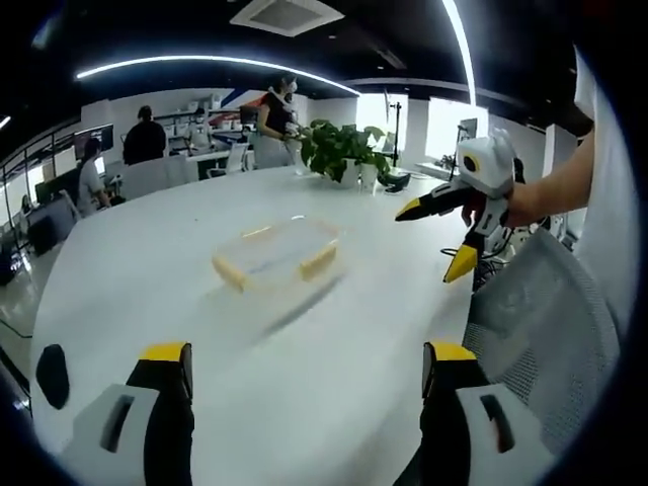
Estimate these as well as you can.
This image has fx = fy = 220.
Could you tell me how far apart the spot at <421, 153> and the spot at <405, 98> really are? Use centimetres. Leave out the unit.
161.0
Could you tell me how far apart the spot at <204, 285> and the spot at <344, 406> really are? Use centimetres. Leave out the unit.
25.5
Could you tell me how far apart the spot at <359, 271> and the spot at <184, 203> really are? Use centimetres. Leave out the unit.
65.6
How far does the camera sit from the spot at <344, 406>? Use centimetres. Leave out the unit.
15.5
